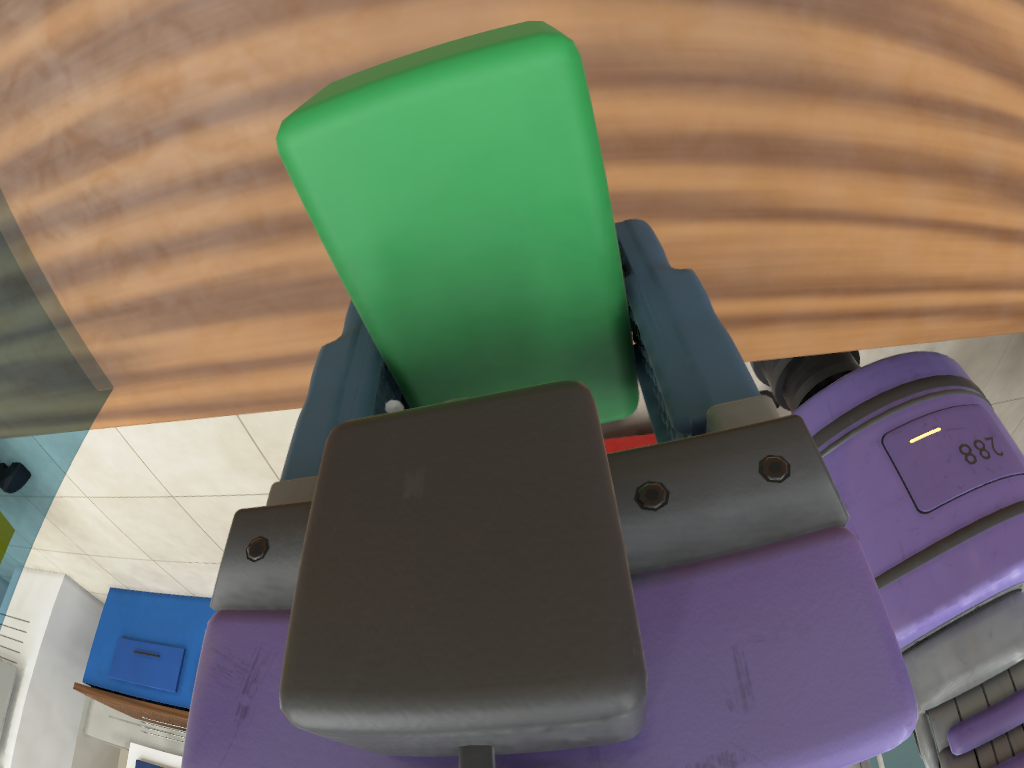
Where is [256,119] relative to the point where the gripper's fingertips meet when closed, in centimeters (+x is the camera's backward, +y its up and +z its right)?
(-9.4, 12.0, -14.3)

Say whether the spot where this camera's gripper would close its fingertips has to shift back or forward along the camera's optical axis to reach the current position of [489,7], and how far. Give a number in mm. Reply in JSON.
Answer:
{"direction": "forward", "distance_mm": 64}

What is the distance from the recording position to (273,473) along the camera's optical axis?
71.73 inches

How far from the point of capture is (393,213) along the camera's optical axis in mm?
96

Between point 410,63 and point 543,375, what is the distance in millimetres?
76

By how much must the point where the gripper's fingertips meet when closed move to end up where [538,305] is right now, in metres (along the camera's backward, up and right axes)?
(0.043, -0.013, 0.007)

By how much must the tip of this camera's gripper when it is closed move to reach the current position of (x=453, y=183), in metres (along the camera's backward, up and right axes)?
(0.063, 0.008, -0.009)

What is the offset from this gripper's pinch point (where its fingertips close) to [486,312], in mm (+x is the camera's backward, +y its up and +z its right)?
(42, -14, -4)

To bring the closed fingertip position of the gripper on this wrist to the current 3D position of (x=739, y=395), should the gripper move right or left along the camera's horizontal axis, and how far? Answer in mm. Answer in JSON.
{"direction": "right", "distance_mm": 42}

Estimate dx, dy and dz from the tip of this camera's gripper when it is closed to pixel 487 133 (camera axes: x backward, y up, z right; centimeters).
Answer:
(6.9, 1.5, -0.3)

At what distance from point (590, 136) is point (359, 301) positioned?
2.31 inches

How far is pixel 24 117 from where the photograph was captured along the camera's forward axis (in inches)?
8.38

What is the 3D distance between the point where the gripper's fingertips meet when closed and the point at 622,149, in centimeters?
17.2

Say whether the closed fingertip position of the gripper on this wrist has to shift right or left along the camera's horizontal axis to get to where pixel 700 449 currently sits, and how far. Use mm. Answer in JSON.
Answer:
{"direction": "right", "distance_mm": 28}

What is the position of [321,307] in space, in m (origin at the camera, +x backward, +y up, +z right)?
(-0.343, 0.052, -0.130)

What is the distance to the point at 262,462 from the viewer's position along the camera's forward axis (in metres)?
1.776

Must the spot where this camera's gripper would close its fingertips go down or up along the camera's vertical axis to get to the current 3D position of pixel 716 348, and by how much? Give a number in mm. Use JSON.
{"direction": "down", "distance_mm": 22}

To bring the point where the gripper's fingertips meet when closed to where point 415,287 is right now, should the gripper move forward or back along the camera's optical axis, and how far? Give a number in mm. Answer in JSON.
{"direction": "back", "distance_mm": 47}

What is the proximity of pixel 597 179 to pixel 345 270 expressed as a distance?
0.177ft

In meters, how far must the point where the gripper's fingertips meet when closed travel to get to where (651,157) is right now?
0.180
